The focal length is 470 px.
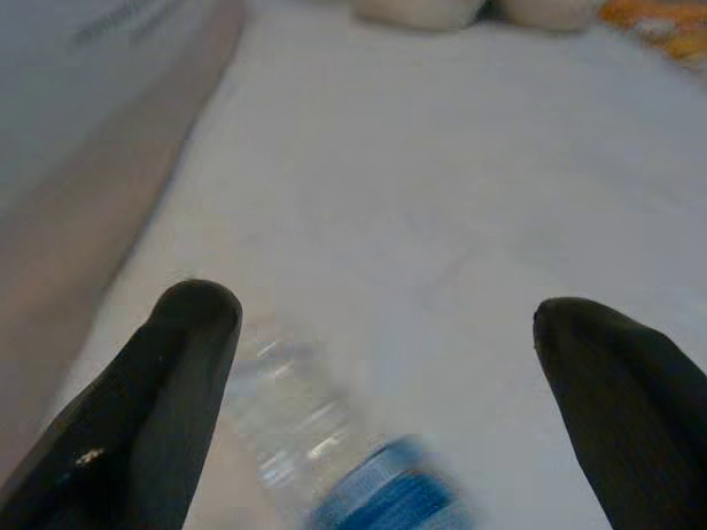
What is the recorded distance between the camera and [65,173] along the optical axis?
0.288 m

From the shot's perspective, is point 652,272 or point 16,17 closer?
point 16,17

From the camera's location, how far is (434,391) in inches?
11.77

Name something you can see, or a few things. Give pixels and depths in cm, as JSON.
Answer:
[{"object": "bottle", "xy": [325, 453], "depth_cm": 26.1}]

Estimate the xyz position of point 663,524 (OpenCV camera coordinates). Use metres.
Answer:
(0.043, 0.036, 0.064)

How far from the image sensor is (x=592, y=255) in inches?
16.32

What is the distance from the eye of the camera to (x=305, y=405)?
0.929 ft

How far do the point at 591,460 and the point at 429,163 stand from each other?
0.463 m

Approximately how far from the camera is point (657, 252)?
1.385 feet

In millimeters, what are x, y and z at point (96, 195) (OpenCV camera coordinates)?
(-174, -47, 316)

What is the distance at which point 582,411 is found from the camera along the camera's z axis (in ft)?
0.279

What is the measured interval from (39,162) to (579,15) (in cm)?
93.3

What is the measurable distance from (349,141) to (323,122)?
2.26 inches

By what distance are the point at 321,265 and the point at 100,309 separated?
163mm

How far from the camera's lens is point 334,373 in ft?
0.998

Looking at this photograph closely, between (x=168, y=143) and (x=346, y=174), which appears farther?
(x=346, y=174)

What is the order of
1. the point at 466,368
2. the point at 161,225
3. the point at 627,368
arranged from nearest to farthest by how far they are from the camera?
the point at 627,368, the point at 466,368, the point at 161,225

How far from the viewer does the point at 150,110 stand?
1.318 feet
